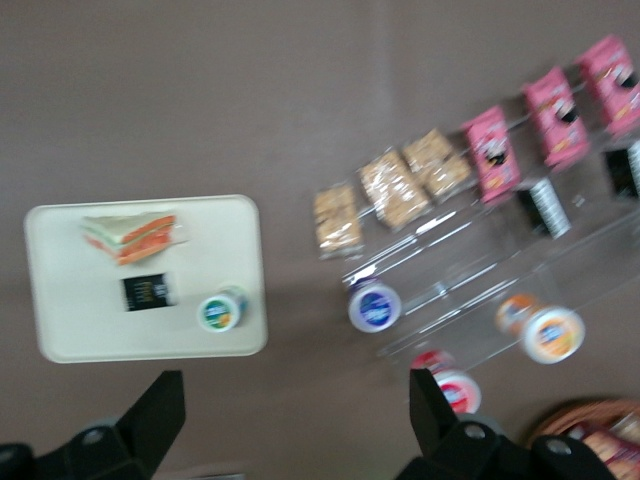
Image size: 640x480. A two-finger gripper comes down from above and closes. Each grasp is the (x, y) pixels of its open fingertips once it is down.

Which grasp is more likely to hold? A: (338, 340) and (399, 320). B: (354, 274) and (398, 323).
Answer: B

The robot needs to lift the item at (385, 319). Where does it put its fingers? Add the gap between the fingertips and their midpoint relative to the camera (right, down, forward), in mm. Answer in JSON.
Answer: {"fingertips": [[342, 315], [401, 290]], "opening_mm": 82, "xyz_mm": [60, 80, 494]}

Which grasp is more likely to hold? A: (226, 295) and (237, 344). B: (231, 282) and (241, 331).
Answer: B

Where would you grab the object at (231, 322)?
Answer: [[206, 291], [242, 326]]

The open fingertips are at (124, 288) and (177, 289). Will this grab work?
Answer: Yes

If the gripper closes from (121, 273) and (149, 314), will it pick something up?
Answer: Yes

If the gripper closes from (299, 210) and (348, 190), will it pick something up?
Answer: No

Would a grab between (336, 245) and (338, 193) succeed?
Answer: No

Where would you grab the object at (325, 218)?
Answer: [[311, 223], [363, 216]]

